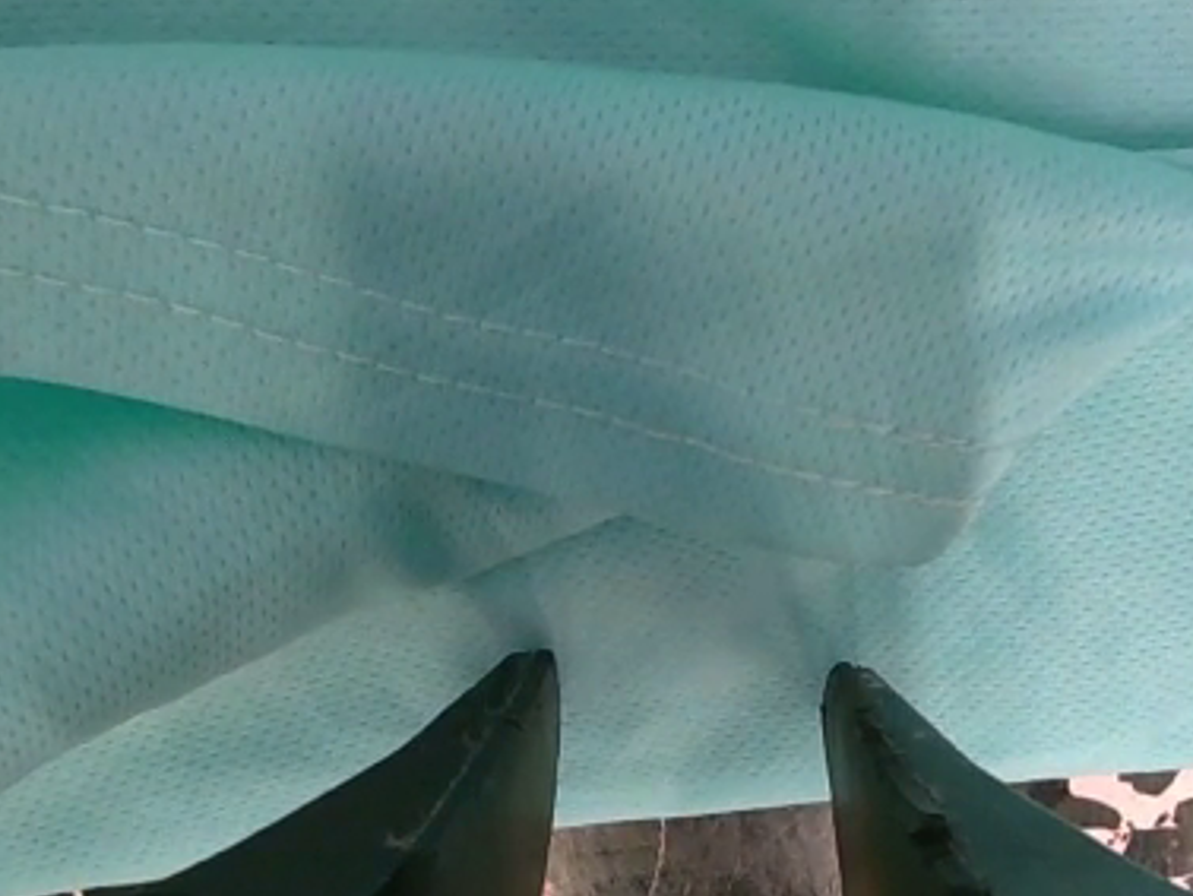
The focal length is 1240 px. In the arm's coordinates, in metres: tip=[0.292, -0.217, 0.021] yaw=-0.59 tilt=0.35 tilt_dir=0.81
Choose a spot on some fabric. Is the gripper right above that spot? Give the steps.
Fabric: at (1071, 251)
Spot straight below the gripper: (690, 675)
Offset right in the image: about 0.034 m
Offset up in the image: about 0.057 m
Image right, in the arm's axes = (cos(yaw), sin(yaw)) = (cos(-0.59), sin(-0.59)) = (0.831, -0.556)
Image up, in the arm's axes = (-sin(yaw), cos(yaw)) = (0.556, 0.831)
Move = offset right * image right + offset up * image up = 0.034 * (0.831, -0.556) + 0.057 * (0.556, 0.831) = (0.060, 0.028) m
Goal = tip + move = (0.292, -0.217) + (0.060, 0.028) = (0.352, -0.189) m
Length of the move = sqrt(0.060^2 + 0.028^2) = 0.066 m
Lined up (within 0.02 m)? 0.066 >= 0.02, so no
